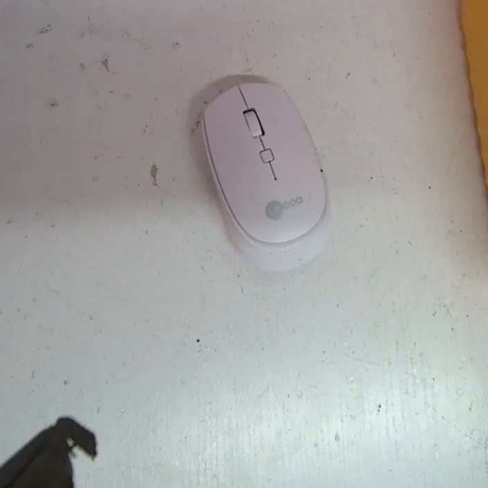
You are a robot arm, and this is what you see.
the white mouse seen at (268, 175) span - 3.9 inches.
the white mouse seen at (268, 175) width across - 2.2 inches.
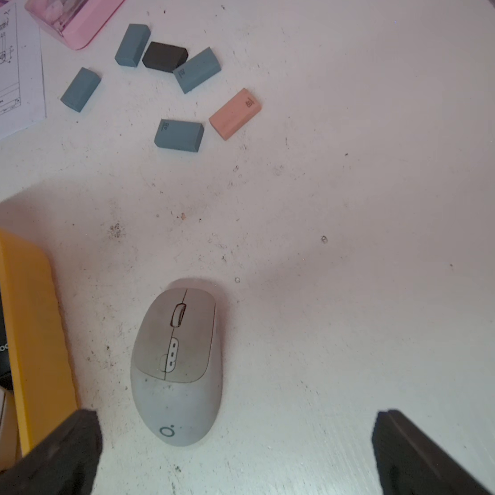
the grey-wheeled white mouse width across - 2.6 inches.
